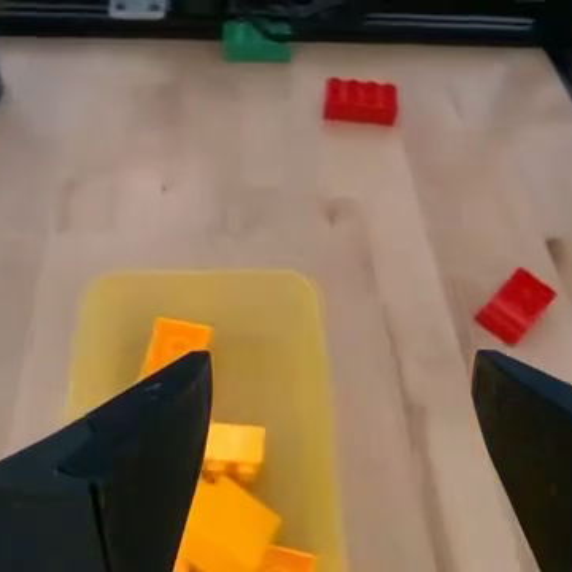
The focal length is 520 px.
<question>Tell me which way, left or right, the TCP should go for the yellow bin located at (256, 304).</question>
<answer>left</answer>
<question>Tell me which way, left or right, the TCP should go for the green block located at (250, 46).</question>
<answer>left</answer>
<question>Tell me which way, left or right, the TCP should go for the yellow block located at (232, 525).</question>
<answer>left</answer>
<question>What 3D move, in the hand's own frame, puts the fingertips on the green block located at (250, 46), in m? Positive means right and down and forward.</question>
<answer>(-0.052, -0.105, 0.416)</answer>
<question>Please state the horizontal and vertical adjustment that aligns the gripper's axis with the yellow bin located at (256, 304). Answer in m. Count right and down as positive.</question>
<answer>(-0.033, 0.056)</answer>
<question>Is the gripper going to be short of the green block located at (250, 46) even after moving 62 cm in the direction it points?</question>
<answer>No</answer>
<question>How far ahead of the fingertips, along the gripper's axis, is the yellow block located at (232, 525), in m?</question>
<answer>0.093</answer>
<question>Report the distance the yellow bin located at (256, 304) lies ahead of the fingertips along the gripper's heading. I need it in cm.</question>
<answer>18.7</answer>
